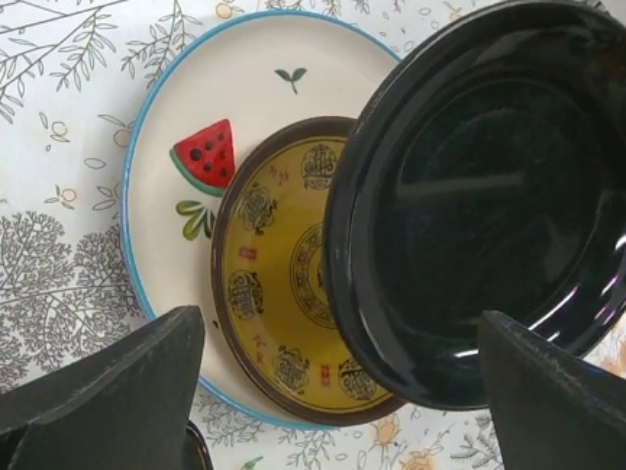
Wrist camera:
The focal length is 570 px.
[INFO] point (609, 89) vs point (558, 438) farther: Point (609, 89).
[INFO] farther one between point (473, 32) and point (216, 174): Point (216, 174).
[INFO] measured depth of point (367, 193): 0.178 m.
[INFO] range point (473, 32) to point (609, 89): 0.068 m.
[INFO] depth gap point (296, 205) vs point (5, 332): 0.054 m.
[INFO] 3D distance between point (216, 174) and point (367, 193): 0.106 m.
